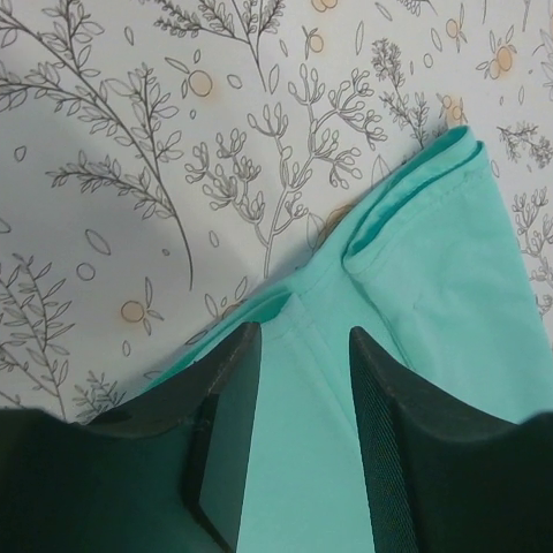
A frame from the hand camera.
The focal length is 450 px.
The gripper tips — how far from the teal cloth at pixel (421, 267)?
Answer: 11.2 cm
